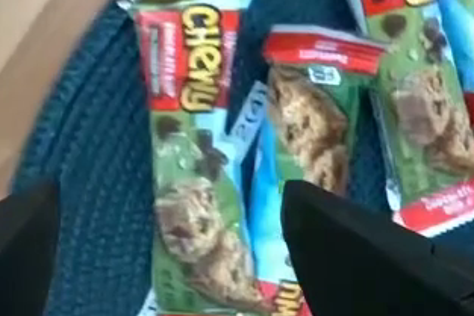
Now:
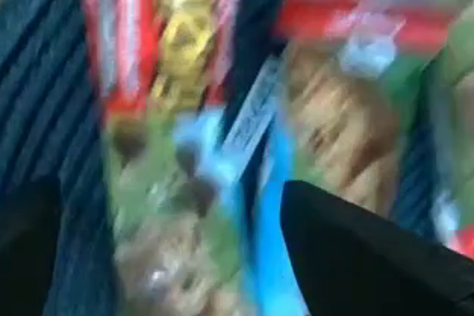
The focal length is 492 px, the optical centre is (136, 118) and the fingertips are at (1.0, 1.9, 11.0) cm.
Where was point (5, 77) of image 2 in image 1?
[82, 91]
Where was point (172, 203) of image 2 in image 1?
[193, 172]
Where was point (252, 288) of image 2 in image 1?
[247, 236]
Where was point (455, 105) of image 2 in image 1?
[387, 112]
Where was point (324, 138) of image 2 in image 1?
[294, 133]
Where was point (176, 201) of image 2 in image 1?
[196, 170]
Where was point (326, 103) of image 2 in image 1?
[294, 109]
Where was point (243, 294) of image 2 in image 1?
[241, 239]
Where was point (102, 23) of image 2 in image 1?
[148, 56]
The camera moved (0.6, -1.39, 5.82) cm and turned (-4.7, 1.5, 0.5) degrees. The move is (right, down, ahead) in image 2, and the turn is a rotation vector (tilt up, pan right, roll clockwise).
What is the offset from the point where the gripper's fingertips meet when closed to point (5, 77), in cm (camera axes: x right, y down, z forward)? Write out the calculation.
In image 1: (82, 91)
Lens distortion: small
Without the rotation = (82, 91) rotated by (4.7, -1.5, -0.5) degrees = (68, 51)
Disparity in x = 68 − 5 = 63 px
Pixels from centre = 68 − 136 = -68 px
Depth = (focal length × move right − pixels from centre × move ahead) ÷ disparity = (492 × 0.6 − (-68) × 5.82) ÷ 63 = (295.2 − (-395.76)) ÷ 63 = 690.96 ÷ 63 = 11.0 cm
Right of the camera = (x − centre x) × depth ÷ focal length = (5 − 136) × 11.0 ÷ 492 = -2.9 cm
Down from the camera = (y − centre y) × depth ÷ focal length = (77 − 118) × 11.0 ÷ 492 = -0.9 cm
From the fingertips = (right, down, depth) − fingertips = (-2.9, -0.9, 11.0) − (1.0, 1.9, 11.0) = (-3.9, -2.8, 0.0) cm
Between the fingers? no
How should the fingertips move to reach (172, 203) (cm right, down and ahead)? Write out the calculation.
In image 1: (193, 172)
Lens distortion: small
Without the rotation = (193, 172) rotated by (4.7, -1.5, -0.5) degrees = (180, 131)
Disparity in y = 131 − 203 = -72 px
Pixels from centre = 131 − 118 = 13 px
Depth = (focal length × move down − pixels from centre × move ahead) ÷ disparity = (492 × (-1.39) − 13 × 5.82) ÷ (-72) = (-683.88 − 75.66) ÷ (-72) = -759.54 ÷ (-72) = 10.5 cm
Right of the camera = (x − centre x) × depth ÷ focal length = (172 − 136) × 10.5 ÷ 492 = 0.8 cm
Down from the camera = (y − centre y) × depth ÷ focal length = (203 − 118) × 10.5 ÷ 492 = 1.8 cm
From the fingertips = (right, down, depth) − fingertips = (0.8, 1.8, 10.5) − (1.0, 1.9, 11.0) = (-0.2, -0.1, -0.5) cm
Between the fingers? yes
